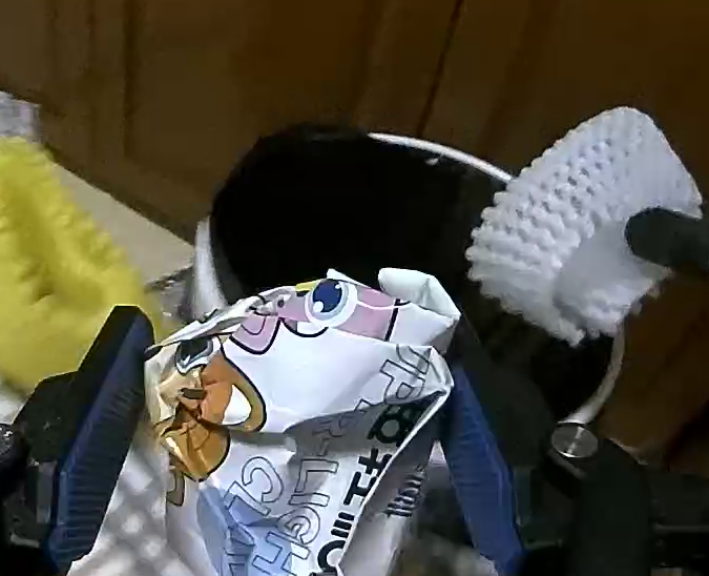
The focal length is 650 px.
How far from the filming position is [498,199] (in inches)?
8.02

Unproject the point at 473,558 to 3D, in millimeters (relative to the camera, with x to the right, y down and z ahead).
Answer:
(46, 103, 228)

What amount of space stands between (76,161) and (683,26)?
2.883 ft

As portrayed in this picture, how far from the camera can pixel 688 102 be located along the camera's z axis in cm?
51.6

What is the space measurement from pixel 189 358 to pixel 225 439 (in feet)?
0.049

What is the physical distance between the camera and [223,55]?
700 millimetres

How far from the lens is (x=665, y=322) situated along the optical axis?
0.682 m

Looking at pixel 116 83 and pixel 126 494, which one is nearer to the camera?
pixel 126 494

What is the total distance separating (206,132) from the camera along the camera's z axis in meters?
0.789

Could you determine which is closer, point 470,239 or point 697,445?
point 470,239

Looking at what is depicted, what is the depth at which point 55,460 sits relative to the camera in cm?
7.5

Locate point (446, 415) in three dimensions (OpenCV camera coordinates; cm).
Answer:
(1.5, 2.1, 10.6)

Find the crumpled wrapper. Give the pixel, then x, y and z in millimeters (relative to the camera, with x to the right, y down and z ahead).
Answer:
[303,431], at (-8, 23, 100)

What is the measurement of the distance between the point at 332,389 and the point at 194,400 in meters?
0.023

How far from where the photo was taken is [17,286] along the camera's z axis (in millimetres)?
183

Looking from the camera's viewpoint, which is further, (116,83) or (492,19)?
(116,83)

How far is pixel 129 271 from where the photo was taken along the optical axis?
201mm

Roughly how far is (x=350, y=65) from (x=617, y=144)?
48.3 centimetres
